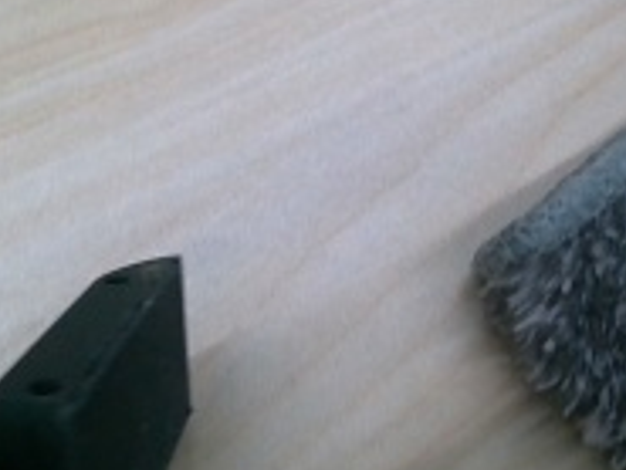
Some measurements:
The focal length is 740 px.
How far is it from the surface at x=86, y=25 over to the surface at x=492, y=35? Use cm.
around 7.5 cm

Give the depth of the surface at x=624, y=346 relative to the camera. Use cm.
around 9.3 cm

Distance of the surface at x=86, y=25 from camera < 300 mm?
yes

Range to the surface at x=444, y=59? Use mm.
around 138 mm

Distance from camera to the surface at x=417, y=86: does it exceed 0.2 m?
no

